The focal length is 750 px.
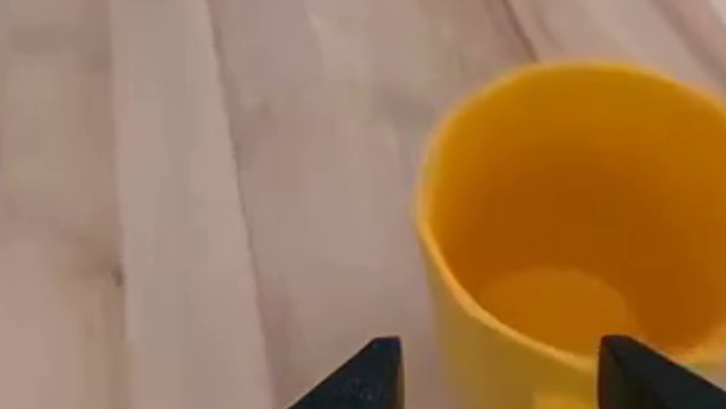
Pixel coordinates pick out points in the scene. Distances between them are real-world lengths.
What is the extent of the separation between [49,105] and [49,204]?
2.16 inches

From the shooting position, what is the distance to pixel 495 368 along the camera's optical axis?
178 millimetres

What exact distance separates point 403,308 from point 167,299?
0.086 meters

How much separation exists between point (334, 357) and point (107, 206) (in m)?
0.114

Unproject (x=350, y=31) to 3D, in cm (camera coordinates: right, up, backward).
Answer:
(-0.5, 8.0, -35.5)

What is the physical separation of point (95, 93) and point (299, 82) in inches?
3.51

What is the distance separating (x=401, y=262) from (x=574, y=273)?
0.210 ft

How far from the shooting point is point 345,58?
0.344m

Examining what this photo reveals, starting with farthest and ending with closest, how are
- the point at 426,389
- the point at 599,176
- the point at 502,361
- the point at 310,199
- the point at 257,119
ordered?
the point at 257,119, the point at 310,199, the point at 426,389, the point at 599,176, the point at 502,361

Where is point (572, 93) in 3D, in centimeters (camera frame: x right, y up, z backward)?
(5.9, 3.1, -20.8)

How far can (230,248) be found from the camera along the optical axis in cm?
29.0

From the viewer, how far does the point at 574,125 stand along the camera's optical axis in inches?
8.52

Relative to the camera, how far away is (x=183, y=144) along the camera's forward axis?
32.2 cm

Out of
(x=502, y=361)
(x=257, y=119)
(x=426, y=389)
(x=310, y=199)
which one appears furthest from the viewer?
(x=257, y=119)

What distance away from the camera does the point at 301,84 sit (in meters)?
0.337

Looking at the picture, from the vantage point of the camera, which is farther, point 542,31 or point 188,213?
point 542,31

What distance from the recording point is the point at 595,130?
21.7 cm

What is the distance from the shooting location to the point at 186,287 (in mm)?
281

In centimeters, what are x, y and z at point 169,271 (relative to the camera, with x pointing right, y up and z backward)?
(-7.1, -2.5, -28.6)

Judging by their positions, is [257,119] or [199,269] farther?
[257,119]

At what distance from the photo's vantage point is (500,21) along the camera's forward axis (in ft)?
1.149

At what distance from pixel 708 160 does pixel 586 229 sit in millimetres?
56

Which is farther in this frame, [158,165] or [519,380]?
[158,165]
